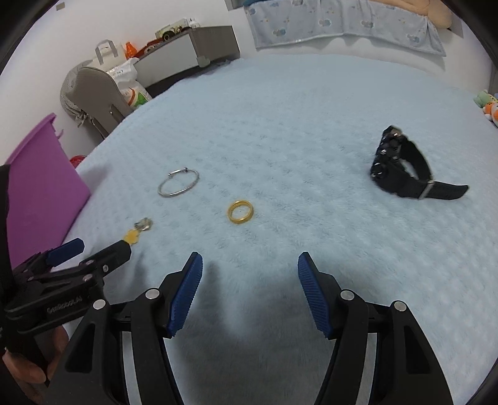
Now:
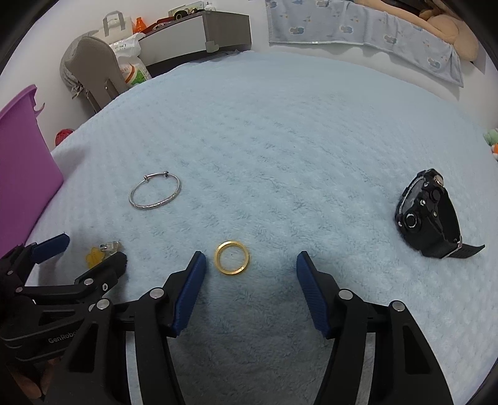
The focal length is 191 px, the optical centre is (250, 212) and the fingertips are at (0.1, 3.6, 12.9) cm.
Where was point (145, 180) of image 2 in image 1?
[169, 176]
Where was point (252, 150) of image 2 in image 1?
[250, 142]
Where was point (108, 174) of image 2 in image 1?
[135, 179]
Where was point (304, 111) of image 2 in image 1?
[291, 106]
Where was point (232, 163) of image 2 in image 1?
[236, 154]
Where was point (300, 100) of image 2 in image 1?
[288, 98]
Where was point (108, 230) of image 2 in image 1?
[142, 215]
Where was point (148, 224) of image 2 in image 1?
[176, 205]
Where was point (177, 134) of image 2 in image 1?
[189, 140]
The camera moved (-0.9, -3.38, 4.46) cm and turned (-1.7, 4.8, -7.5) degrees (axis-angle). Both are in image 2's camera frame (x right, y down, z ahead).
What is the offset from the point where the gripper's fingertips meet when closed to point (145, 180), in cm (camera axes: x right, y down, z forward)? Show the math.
In image 1: (169, 176)
Lens distortion: large, but it has little effect on this depth
With the camera's turn undone = (169, 176) rotated by (1.7, -4.8, 7.5) degrees = (155, 157)
Shift in y = 157 − 180 = -23 px
Pixels from centre = 157 − 212 = -55 px
Depth = (focal length × move down − pixels from centre × move ahead) / shift = (191 × (-3.38) − (-55) × 4.46) / (-23) = (-645.58 − (-245.3)) / (-23) = -400.28 / (-23) = 17.4 cm
Right of the camera ≈ -10.8 cm
Down from the camera ≈ -3.3 cm
Offset = (right, down, depth) − fingertips = (-10.8, -3.3, 17.4) − (0.1, 3.6, 12.9) = (-10.9, -6.9, 4.5) cm
Between the fingers? no
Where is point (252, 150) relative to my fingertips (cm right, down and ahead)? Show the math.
In image 1: (250, 142)
Lens distortion: too large to triangulate
Depth by eye ≈ 18.0 cm
Right of the camera ≈ 0.2 cm
Down from the camera ≈ -6.0 cm
Offset = (right, down, depth) − fingertips = (0.2, -6.0, 18.0) − (0.1, 3.6, 12.9) = (0.1, -9.6, 5.1) cm
Between the fingers? no
